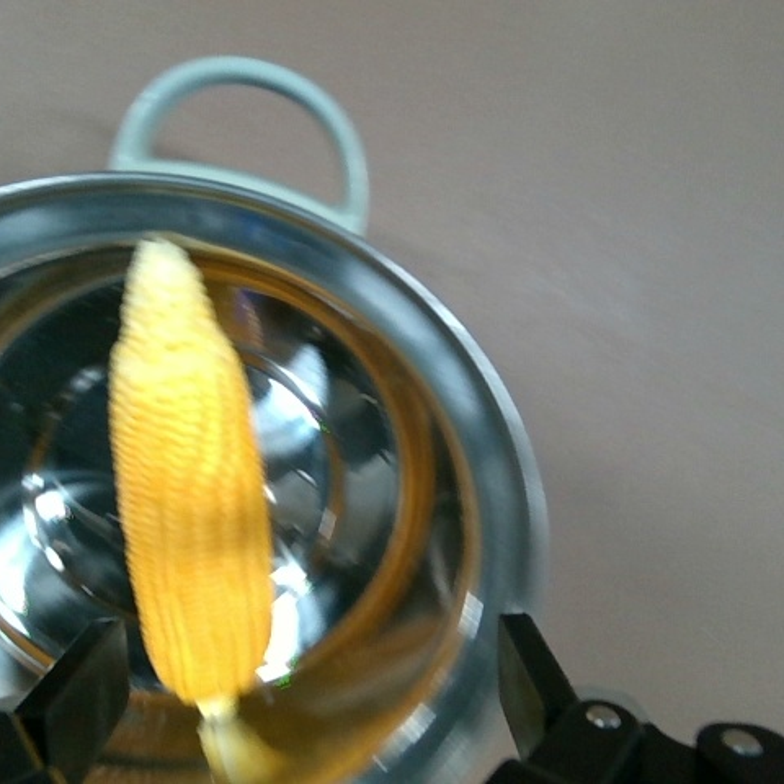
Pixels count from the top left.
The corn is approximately 4.7 centimeters in width.
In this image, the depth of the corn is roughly 19.9 centimeters.
